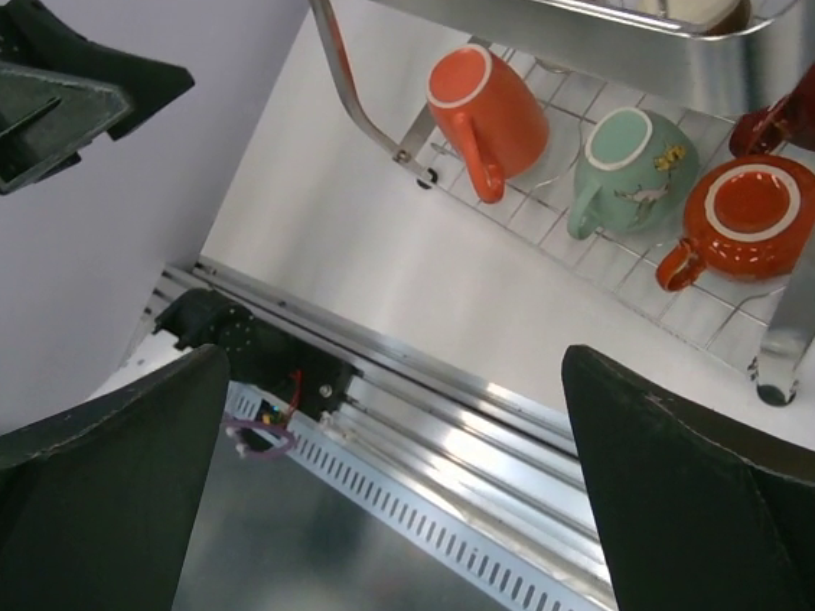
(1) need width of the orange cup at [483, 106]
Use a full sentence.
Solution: The breadth of the orange cup at [483, 106] is about 79mm.
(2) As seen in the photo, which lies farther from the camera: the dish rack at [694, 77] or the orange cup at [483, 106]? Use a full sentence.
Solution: Depth comparison of the dish rack at [694, 77] and the orange cup at [483, 106]: the farther is the orange cup.
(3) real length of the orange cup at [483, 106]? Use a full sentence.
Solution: Lengthwise, the orange cup at [483, 106] comes in at around 116mm.
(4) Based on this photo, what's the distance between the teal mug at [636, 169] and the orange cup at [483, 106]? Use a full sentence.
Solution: The distance from the teal mug at [636, 169] to the orange cup at [483, 106] is 122mm.
